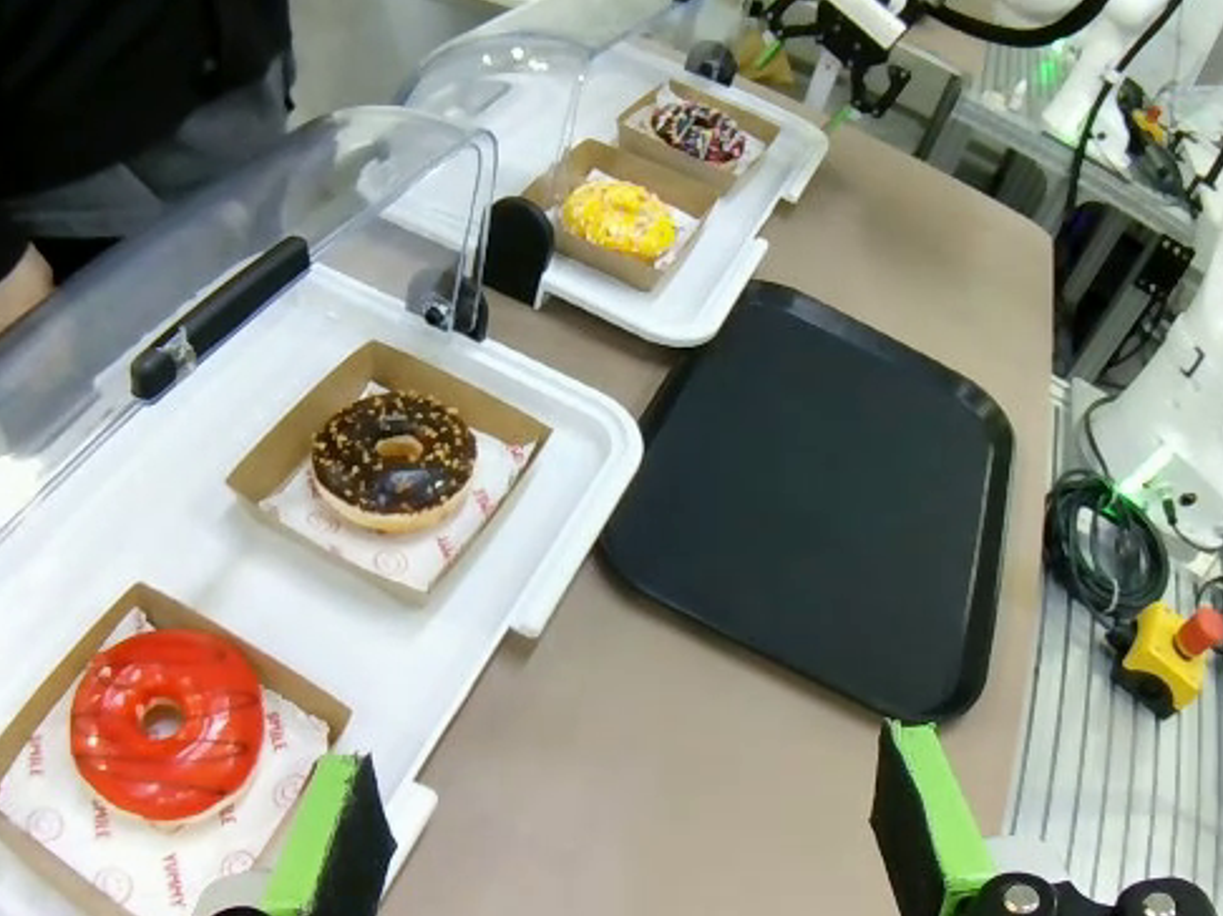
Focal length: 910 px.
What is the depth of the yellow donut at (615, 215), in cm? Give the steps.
Actual size ≈ 9.0 cm
Edge pixels: (567, 198), (675, 234)
Size in pixels = sqrt((675 - 567)^2 + (234 - 198)^2) = 114 px
Distance = focal length * actual size / size in pixels = 910 * 9.0 / 114 = 71.8 cm
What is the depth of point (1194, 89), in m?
1.803
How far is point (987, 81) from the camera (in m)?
1.674
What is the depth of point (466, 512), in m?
0.512
